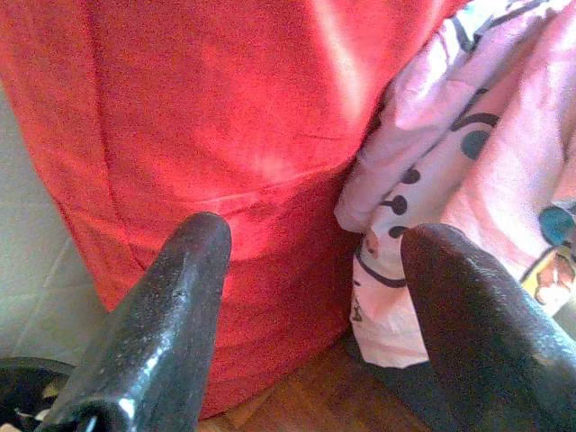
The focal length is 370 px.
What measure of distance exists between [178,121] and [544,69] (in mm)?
264

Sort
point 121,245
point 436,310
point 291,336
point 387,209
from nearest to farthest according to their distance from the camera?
point 436,310, point 121,245, point 387,209, point 291,336

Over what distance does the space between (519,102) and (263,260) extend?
0.242m

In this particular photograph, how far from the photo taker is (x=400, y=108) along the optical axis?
0.326 meters

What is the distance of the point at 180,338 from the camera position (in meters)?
0.061

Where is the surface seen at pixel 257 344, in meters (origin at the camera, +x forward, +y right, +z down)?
(0.452, -0.039, 0.163)

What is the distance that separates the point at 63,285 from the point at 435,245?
0.413 m

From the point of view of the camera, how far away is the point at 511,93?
289 mm

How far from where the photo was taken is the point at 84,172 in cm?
17.5

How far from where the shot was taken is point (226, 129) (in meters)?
0.181

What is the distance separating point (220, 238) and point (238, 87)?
9.9cm

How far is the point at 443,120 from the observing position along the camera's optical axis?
31.9cm

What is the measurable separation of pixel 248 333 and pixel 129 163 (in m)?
0.296

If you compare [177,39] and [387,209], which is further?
[387,209]

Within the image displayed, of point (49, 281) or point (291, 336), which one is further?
point (291, 336)

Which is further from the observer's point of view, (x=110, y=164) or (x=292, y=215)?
(x=292, y=215)

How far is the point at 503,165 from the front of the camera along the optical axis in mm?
263

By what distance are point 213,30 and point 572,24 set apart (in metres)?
0.277

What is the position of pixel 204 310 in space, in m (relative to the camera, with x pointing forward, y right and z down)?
(0.073, -0.017, 0.019)

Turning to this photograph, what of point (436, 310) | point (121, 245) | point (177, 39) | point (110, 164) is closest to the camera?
point (436, 310)

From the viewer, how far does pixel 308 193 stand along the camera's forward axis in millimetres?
318

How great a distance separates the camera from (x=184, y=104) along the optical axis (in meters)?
0.158

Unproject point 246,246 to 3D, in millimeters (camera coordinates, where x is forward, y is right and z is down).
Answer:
(295, -35, 26)
